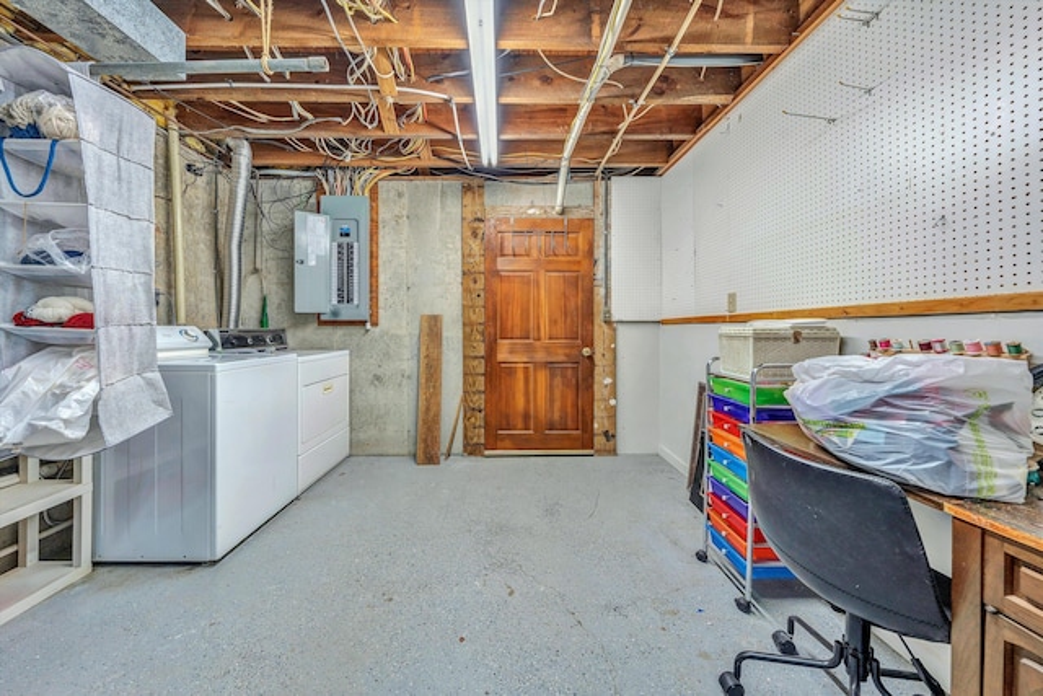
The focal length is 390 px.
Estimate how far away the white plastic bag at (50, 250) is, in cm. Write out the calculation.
Endpoints: (21, 253), (89, 256)
Physical size ≈ 27.9 cm
Size in pixels = √((89 - 21)² + (256 - 253)²) = 68 px
Distance from the camera = focal length · physical size / size in pixels = 390 · 27.9 / 68 = 160.0 cm
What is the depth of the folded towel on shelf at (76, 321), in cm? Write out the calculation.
Endpoints: (62, 324), (94, 325)
Physical size ≈ 13.1 cm
Size in pixels = √((94 - 62)² + (325 - 324)²) = 32 px
Distance from the camera = focal length · physical size / size in pixels = 390 · 13.1 / 32 = 159.7 cm
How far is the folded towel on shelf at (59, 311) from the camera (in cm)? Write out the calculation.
Endpoints: (24, 311), (94, 310)
Physical size ≈ 28.3 cm
Size in pixels = √((94 - 24)² + (311 - 310)²) = 70 px
Distance from the camera = focal length · physical size / size in pixels = 390 · 28.3 / 70 = 157.7 cm
